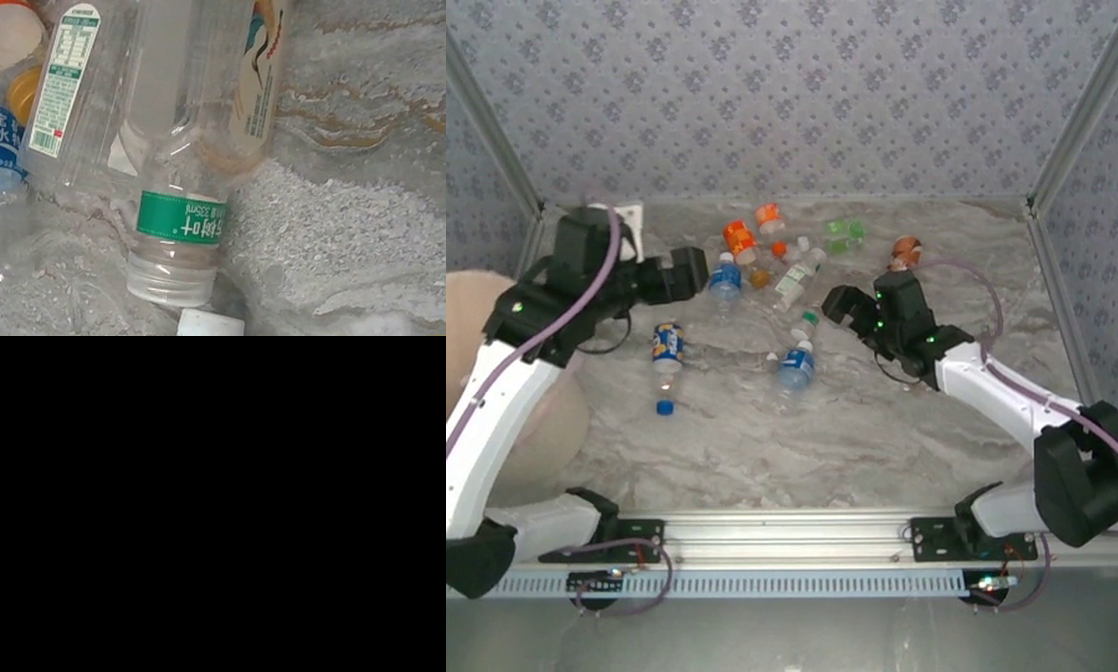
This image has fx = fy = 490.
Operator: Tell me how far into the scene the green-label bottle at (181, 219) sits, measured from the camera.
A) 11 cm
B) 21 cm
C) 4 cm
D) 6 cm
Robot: B)
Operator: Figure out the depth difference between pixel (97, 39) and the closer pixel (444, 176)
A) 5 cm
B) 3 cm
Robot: B)
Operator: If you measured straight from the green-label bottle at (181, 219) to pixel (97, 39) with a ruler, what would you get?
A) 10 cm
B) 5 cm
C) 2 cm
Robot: A)
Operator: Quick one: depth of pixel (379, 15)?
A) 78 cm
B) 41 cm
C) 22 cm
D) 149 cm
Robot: C)
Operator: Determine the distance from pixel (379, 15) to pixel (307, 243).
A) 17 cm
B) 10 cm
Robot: B)
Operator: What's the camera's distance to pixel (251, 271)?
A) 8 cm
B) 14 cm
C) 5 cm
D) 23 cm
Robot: D)
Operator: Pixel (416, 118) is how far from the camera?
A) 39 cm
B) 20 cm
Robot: B)
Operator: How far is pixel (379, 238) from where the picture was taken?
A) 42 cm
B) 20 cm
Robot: B)
